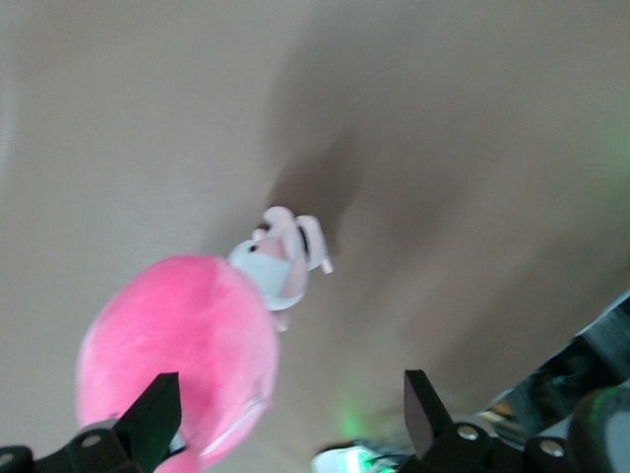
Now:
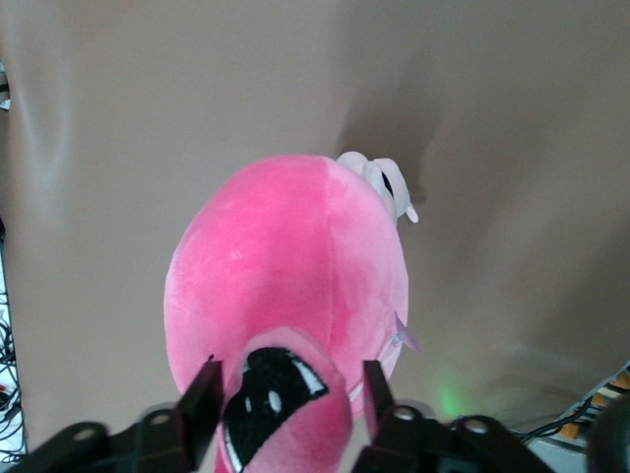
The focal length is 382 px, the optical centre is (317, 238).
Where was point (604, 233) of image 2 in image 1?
[482, 296]
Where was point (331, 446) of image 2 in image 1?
moved
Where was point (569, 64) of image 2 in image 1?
[462, 164]
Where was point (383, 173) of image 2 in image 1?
[302, 232]
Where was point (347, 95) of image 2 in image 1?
[281, 158]
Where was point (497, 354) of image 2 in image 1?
[392, 386]
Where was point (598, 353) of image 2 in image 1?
[472, 391]
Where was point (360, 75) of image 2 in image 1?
[293, 144]
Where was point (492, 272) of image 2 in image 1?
[392, 318]
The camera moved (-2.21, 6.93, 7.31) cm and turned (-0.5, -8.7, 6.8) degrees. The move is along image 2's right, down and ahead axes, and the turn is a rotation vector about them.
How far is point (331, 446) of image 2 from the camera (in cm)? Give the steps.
Match in image 1: it moved, so can't triangulate
Estimated depth ≈ 12.9 cm
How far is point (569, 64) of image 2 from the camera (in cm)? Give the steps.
Match in image 1: (462, 164)
Lens distortion: small
Without the rotation = (462, 164) rotated by (0.5, 8.7, -6.8) degrees = (522, 134)
Disparity in y = 134 - 64 = 70 px
Pixels from centre = 134 - 238 = -104 px
Depth = (focal length * move down - pixels from centre * move ahead) / disparity = (382 * 6.93 - (-104) * 7.31) / 70 = (2647.26 - (-760.24)) / 70 = 3407.5 / 70 = 48.7 cm
